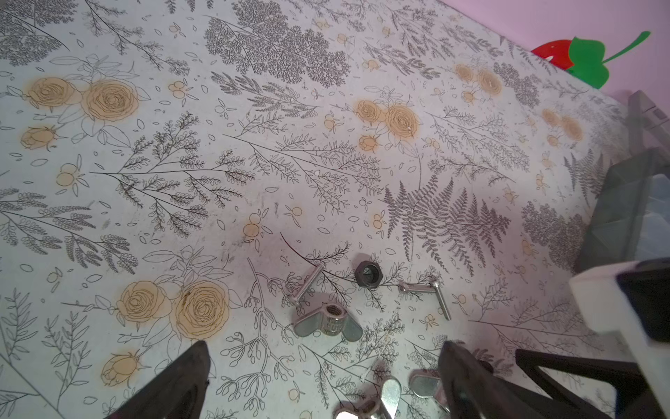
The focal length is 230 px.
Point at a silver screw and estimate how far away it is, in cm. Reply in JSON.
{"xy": [294, 299], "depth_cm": 18.5}
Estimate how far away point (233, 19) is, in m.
0.255
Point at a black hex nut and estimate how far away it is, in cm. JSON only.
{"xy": [368, 275], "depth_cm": 20.8}
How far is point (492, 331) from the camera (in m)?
0.224
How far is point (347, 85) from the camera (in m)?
0.268
